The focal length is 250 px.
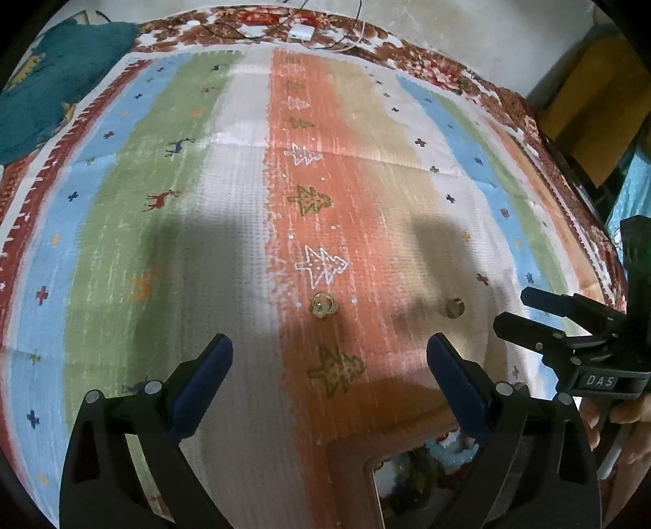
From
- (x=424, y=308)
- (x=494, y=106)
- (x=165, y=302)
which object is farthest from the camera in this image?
(x=494, y=106)

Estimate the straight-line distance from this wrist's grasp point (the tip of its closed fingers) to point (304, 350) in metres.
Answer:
0.048

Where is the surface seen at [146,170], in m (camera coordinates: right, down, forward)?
(-0.190, -0.102, 0.192)

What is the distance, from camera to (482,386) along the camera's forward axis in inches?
2.61

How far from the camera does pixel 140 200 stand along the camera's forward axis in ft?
0.582

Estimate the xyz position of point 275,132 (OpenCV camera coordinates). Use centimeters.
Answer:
(-6.5, -16.4, 26.3)

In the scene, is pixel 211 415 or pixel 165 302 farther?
pixel 165 302

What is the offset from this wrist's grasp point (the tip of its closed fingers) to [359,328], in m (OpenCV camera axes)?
(0.022, 0.011, 0.058)

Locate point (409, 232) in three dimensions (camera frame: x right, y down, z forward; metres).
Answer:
(0.082, -0.038, 0.249)

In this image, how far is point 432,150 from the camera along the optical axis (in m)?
0.349

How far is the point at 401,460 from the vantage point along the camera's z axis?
14.3 centimetres

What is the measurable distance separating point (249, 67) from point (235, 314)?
0.449 metres

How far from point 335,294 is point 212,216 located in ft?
0.398

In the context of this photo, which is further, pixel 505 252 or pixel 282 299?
pixel 505 252

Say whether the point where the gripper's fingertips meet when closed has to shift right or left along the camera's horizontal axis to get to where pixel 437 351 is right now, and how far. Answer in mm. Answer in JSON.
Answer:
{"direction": "right", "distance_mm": 47}

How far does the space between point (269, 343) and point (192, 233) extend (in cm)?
10.8

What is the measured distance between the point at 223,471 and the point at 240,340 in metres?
0.095

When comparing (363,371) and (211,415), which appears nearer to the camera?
(211,415)

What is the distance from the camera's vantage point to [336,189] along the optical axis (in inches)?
9.69

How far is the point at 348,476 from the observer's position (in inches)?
4.15

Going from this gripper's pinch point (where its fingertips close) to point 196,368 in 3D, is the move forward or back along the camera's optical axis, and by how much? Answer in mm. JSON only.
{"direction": "back", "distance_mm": 54}

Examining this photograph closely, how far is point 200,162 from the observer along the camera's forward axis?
0.214 metres

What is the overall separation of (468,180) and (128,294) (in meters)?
0.454

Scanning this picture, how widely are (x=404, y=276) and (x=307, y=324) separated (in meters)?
0.100

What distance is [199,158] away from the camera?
21.6 centimetres

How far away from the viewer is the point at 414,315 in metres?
0.207

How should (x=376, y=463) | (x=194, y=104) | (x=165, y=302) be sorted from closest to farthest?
(x=376, y=463) < (x=165, y=302) < (x=194, y=104)
